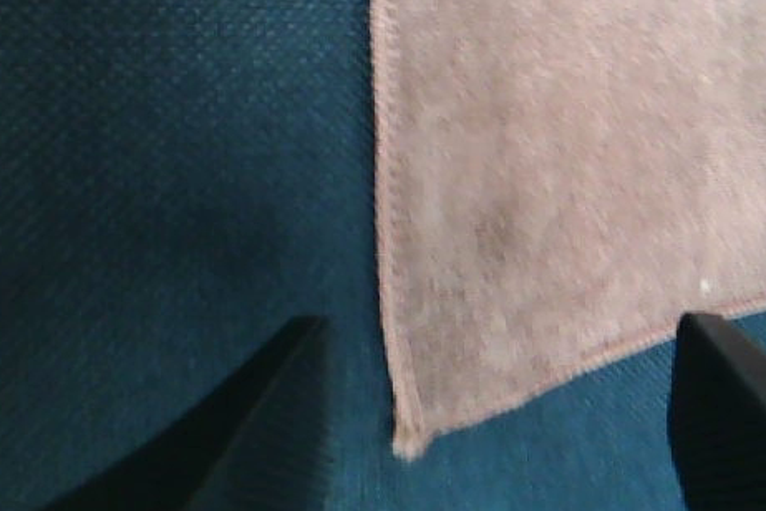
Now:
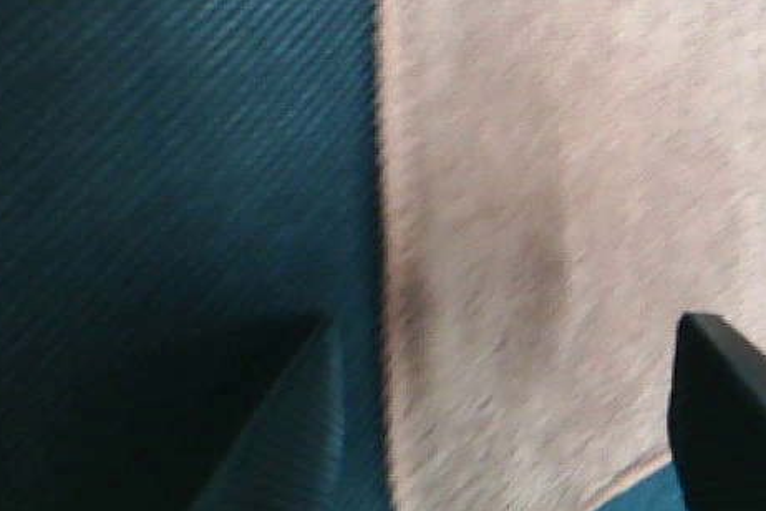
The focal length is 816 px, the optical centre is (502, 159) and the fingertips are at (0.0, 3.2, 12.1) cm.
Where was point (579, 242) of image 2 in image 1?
[549, 147]
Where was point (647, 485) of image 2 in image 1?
[616, 369]
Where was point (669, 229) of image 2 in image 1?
[635, 148]
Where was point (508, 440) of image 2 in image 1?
[484, 308]
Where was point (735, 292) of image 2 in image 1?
[701, 210]
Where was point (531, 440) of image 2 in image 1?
[505, 312]
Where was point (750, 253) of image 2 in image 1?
[716, 177]
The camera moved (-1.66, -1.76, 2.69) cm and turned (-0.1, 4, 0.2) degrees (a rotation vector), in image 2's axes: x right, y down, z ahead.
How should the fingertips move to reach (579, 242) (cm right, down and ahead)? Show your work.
Match in image 1: (549, 147)
Lens distortion: small
With the camera's turn undone = (549, 147) rotated by (0.1, -4, -0.2) degrees = (492, 146)
Disparity in y = 146 - 242 = -96 px
Pixels from centre = 146 - 159 = -13 px
Depth = (focal length * move down - pixels from centre * move ahead) / disparity = (816 * (-1.76) - (-13) * 2.69) / (-96) = (-1436.16 - (-34.97)) / (-96) = -1401.19 / (-96) = 14.6 cm
Right of the camera = (x - centre x) * depth / focal length = (579 - 502) * 14.6 / 816 = 1.4 cm
Down from the camera = (y - centre y) * depth / focal length = (242 - 159) * 14.6 / 816 = 1.5 cm
From the fingertips = (right, down, depth) - fingertips = (1.4, 1.5, 14.6) - (0.0, 3.2, 12.1) = (1.4, -1.7, 2.5) cm
Between the fingers? no
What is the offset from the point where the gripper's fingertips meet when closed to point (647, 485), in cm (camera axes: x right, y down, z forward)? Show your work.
Match in image 1: (616, 369)
Lens distortion: small
With the camera's turn undone = (616, 369) rotated by (0.1, -4, -0.2) degrees = (559, 366)
Disparity in y = 366 - 485 = -119 px
Pixels from centre = 366 - 159 = 207 px
Depth = (focal length * move down - pixels from centre * move ahead) / disparity = (816 * (-1.76) - 207 * 2.69) / (-119) = (-1436.16 - 556.83) / (-119) = -1992.99 / (-119) = 16.7 cm
Right of the camera = (x - centre x) * depth / focal length = (647 - 502) * 16.7 / 816 = 3.0 cm
Down from the camera = (y - centre y) * depth / focal length = (485 - 159) * 16.7 / 816 = 6.7 cm
From the fingertips = (right, down, depth) - fingertips = (3.0, 6.7, 16.7) - (0.0, 3.2, 12.1) = (3.0, 3.5, 4.6) cm
Between the fingers? no
